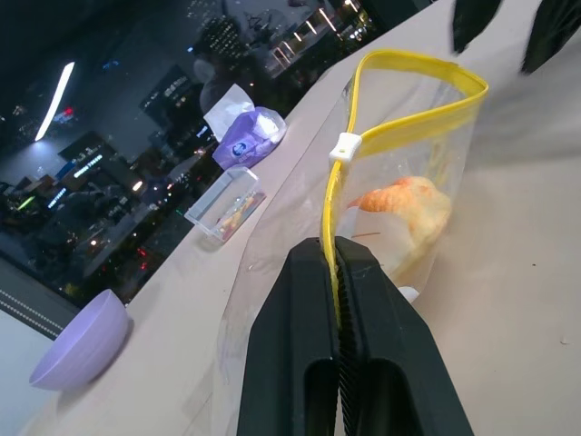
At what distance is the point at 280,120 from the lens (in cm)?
68.2

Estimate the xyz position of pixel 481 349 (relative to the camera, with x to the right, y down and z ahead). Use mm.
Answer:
(75, 51, 143)

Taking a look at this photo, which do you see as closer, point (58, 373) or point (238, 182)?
point (58, 373)

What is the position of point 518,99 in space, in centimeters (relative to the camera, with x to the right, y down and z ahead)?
(14.8, -8.0, 23.7)

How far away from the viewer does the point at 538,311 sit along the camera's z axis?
138mm

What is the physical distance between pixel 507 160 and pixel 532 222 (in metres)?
0.054

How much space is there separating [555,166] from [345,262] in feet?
0.527

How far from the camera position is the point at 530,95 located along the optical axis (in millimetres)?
231

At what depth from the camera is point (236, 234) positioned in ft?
1.515

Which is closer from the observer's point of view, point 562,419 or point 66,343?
point 562,419

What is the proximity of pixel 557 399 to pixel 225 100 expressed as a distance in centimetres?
66.0

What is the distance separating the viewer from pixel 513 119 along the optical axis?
228mm

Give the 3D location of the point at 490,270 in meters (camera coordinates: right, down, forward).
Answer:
(0.091, 0.022, 0.166)

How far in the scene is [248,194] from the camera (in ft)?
1.679

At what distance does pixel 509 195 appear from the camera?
0.615 feet

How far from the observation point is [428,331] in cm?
6.5

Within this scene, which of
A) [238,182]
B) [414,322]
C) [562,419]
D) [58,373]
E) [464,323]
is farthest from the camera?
[238,182]

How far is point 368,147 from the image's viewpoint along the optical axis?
0.117 metres

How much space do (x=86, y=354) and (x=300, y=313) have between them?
1.474 ft

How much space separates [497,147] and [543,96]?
0.043 meters

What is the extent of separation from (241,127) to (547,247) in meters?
0.572

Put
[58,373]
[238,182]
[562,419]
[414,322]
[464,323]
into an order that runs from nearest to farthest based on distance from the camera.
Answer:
1. [414,322]
2. [562,419]
3. [464,323]
4. [58,373]
5. [238,182]

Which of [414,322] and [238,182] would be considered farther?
[238,182]
